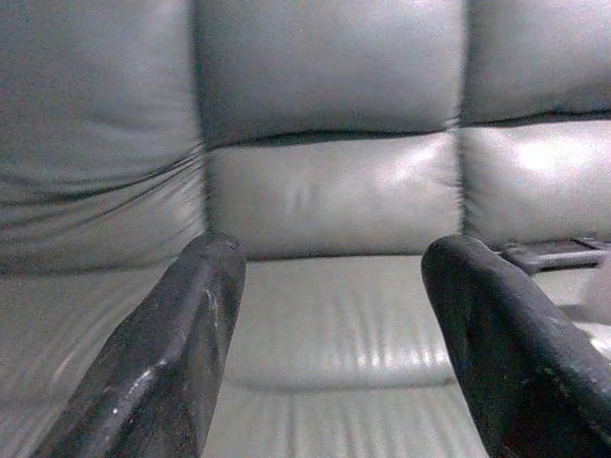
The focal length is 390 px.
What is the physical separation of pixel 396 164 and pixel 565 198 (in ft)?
1.139

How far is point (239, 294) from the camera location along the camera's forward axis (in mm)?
95

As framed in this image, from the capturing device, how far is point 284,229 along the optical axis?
767mm

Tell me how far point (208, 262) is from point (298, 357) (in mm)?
507

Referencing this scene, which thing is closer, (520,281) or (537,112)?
(520,281)

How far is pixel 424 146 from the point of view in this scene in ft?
2.627

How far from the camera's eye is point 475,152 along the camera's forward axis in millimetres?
810

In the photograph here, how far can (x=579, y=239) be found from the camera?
2.549 feet

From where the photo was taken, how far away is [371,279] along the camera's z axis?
2.309 ft

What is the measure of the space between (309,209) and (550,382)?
2.332 feet

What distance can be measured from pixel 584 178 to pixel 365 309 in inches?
21.37

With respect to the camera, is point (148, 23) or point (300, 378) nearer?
point (300, 378)

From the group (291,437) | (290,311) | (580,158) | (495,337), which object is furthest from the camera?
(580,158)

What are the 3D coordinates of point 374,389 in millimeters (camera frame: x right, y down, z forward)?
(86, 213, 511)

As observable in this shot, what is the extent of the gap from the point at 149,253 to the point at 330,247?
35.6 centimetres

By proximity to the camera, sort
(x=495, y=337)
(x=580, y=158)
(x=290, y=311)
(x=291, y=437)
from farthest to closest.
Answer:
1. (x=580, y=158)
2. (x=290, y=311)
3. (x=291, y=437)
4. (x=495, y=337)

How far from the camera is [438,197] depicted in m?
0.791

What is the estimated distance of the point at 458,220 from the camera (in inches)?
31.89

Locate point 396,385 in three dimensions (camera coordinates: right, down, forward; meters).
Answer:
(0.118, 0.214, 0.525)

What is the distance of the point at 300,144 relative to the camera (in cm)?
79.0

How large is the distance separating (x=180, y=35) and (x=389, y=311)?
1.991ft

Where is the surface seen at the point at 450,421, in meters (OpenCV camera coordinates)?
(0.166, 0.228, 0.458)

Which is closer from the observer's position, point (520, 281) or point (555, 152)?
point (520, 281)
